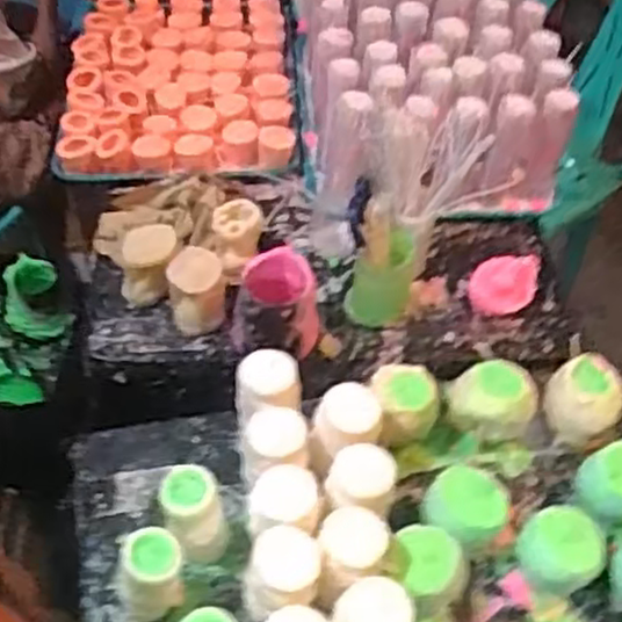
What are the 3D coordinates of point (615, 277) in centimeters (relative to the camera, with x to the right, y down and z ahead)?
(71.1, -7.6, 206.4)

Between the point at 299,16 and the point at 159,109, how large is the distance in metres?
0.365

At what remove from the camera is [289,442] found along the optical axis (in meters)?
0.803

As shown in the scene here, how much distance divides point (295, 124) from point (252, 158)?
7.9cm

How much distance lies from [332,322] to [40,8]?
3.671 ft

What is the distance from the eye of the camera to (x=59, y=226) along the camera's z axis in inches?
63.44

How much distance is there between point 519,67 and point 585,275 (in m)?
1.052

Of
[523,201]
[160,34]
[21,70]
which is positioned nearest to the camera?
[523,201]

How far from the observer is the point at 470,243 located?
1131 millimetres

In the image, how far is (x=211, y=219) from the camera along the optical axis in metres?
1.025

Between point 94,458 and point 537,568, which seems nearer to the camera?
point 537,568

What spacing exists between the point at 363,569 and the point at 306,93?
0.805m

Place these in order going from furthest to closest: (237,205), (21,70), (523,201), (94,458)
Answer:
(21,70) > (523,201) > (237,205) > (94,458)

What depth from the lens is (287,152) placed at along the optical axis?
116.2 cm

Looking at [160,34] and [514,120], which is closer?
[514,120]

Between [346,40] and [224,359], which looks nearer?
[224,359]

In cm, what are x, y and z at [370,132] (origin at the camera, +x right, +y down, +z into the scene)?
(6.9, -20.7, 101.5)

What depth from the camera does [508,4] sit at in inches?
49.28

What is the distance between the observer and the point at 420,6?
119.8 cm

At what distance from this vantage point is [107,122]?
3.862ft

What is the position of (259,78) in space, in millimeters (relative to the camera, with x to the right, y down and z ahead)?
(-74, -331, 1238)

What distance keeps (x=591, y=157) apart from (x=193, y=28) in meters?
0.817

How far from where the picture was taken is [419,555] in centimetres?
76.7
